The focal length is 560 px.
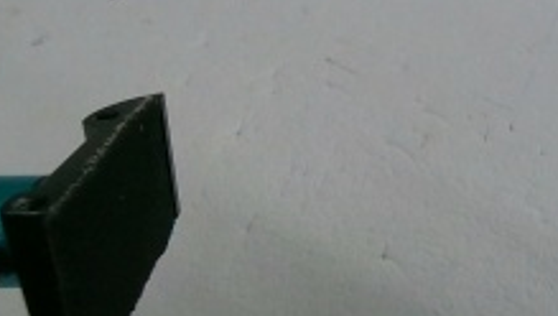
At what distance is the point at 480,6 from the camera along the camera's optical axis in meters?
0.207

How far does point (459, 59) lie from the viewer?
0.624ft

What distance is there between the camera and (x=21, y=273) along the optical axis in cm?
7.0

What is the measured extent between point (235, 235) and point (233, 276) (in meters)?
0.012

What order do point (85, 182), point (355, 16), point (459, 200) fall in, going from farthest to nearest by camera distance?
point (355, 16)
point (459, 200)
point (85, 182)

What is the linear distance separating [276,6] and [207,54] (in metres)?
0.035

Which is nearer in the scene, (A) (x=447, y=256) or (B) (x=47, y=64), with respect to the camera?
(A) (x=447, y=256)

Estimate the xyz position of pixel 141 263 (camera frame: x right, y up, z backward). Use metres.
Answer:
(-0.022, -0.017, -0.092)

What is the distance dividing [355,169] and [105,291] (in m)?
0.097

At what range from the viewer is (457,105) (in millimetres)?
178

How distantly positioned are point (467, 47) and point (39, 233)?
0.544ft

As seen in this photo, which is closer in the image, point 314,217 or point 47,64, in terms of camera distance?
point 314,217

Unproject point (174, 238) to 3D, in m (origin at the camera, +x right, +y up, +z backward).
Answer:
(-0.027, -0.021, -0.152)

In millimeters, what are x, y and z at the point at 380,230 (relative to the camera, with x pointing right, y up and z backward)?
(29, -20, -151)

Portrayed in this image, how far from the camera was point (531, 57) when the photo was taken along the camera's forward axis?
7.52 inches

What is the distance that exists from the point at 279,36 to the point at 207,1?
0.107 ft

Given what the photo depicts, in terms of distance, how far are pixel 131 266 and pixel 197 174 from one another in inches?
2.99

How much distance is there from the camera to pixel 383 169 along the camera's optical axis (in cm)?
16.4

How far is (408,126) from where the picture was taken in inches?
6.81

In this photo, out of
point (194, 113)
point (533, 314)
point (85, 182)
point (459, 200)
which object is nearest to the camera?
point (85, 182)

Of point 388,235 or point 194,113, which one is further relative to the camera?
point 194,113

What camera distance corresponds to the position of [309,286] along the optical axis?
0.143m

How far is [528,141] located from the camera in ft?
0.553
